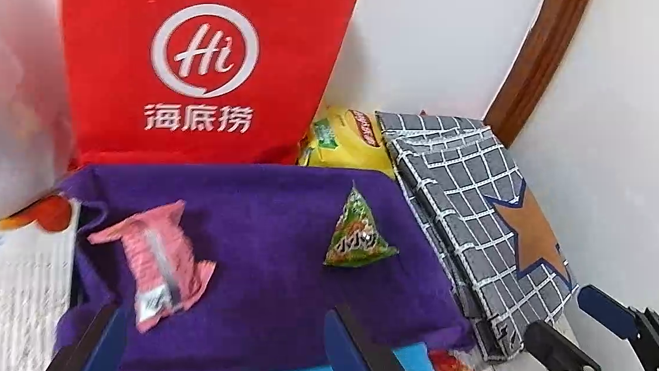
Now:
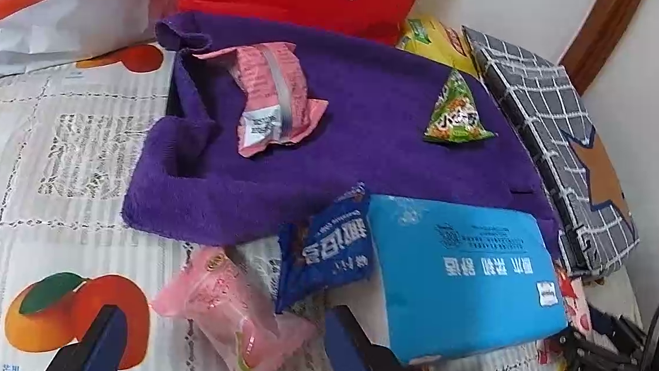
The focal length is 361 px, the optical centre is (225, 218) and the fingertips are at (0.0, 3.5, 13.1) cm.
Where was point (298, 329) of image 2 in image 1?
out of view
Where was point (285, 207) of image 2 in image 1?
out of view
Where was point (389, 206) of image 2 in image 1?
out of view
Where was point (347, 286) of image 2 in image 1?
out of view
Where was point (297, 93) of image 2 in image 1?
[182, 268]
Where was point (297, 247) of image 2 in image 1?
out of view
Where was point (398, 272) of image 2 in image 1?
out of view
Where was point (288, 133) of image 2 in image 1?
[179, 301]
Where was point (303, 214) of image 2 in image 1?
out of view
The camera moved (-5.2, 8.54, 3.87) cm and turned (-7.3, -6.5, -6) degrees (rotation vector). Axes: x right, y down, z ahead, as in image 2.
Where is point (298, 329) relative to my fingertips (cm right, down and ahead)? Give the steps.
In image 1: out of view, so can't triangulate
Depth by eye ≈ 17.7 cm
Right of the camera ≈ 3.7 cm
Down from the camera ≈ 5.7 cm
Offset = (right, down, depth) − fingertips = (3.7, 5.7, 17.7) − (0.0, 3.5, 13.1) = (3.7, 2.2, 4.6) cm
Between the fingers? no
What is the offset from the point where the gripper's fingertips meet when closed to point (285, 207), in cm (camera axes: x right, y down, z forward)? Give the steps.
In image 1: out of view, so can't triangulate
Depth by eye ≈ 19.2 cm
Right of the camera = (x − centre x) × depth ÷ focal length = (285 − 225) × 19.2 ÷ 361 = 3.2 cm
Down from the camera = (y − centre y) × depth ÷ focal length = (207 − 218) × 19.2 ÷ 361 = -0.6 cm
Offset = (right, down, depth) − fingertips = (3.2, -0.6, 19.2) − (0.0, 3.5, 13.1) = (3.2, -4.1, 6.1) cm
Between the fingers? no
